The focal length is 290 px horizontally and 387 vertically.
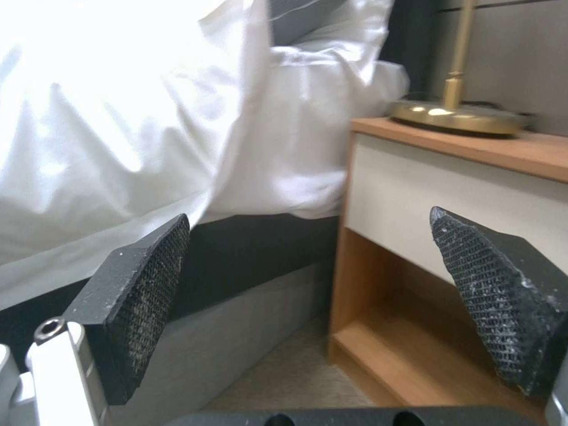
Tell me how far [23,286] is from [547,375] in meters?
0.46

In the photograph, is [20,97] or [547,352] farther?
[20,97]

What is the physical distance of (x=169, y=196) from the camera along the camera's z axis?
0.39 meters

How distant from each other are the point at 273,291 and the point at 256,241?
0.12 meters

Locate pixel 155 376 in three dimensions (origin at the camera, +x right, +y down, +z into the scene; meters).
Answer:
(-0.228, 0.218, 0.511)

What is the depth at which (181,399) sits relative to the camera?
564 mm

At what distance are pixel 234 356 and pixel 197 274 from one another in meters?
0.19

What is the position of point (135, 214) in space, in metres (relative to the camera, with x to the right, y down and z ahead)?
(-0.192, 0.001, 0.373)

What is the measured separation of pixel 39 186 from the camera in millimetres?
310

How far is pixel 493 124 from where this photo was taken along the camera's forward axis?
1.618 ft

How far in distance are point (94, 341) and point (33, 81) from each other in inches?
13.40

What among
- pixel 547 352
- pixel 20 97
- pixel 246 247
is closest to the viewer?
pixel 547 352

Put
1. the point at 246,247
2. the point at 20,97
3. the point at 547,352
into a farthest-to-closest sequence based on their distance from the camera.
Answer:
the point at 246,247 > the point at 20,97 > the point at 547,352

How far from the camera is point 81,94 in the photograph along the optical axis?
0.32 metres

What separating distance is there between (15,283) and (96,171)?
0.13 metres

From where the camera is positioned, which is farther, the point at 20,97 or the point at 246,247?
the point at 246,247

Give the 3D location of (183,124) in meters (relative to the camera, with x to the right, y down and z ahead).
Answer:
(-0.131, -0.086, 0.376)

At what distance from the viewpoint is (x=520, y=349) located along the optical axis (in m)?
0.08

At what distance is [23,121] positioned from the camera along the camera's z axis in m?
0.30

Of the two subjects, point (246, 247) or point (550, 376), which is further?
point (246, 247)

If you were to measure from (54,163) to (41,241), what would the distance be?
7.0 cm

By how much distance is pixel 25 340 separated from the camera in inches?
15.13

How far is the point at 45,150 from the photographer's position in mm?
310
